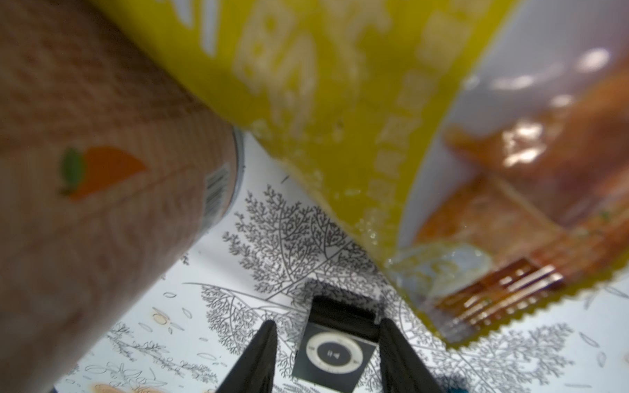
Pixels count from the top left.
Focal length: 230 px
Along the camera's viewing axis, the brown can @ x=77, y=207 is 1.3 in out.
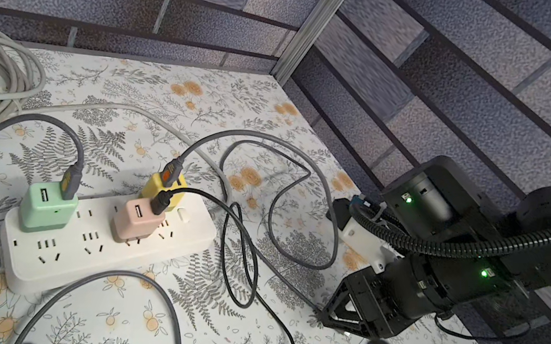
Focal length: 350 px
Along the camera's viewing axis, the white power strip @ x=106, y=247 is 13.0 in out.
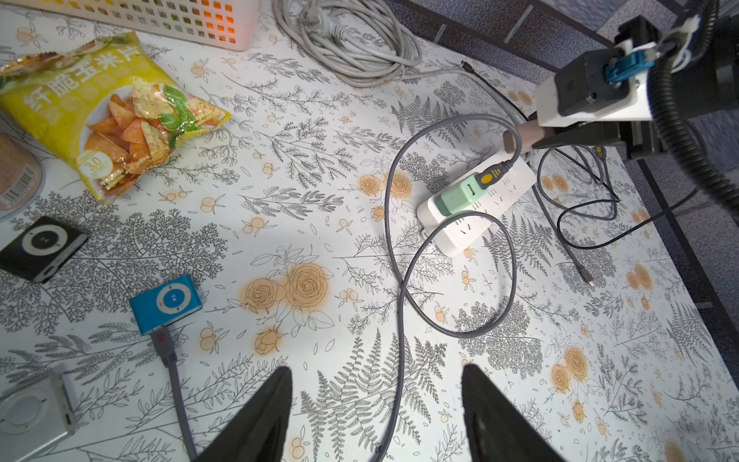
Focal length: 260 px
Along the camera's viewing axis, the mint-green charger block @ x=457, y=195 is 11.3 in out.
